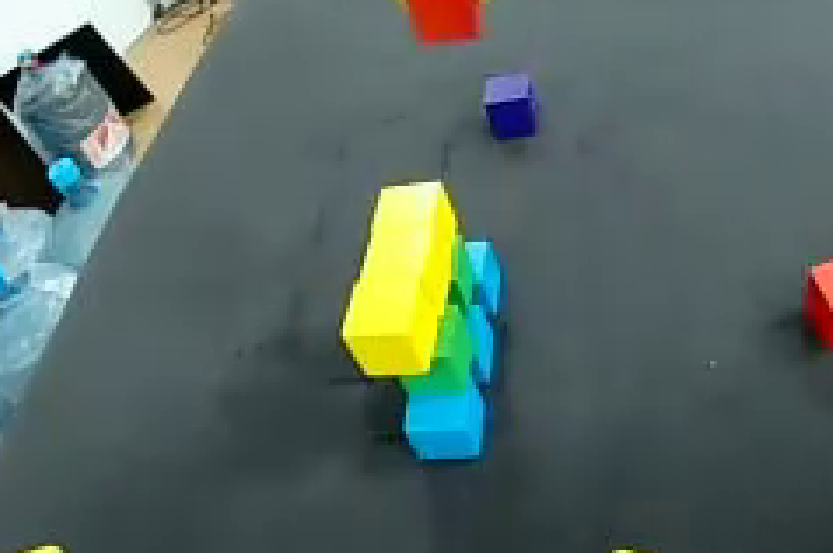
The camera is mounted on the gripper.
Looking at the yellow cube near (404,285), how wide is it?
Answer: The estimated width of the yellow cube near (404,285) is 3.8 cm.
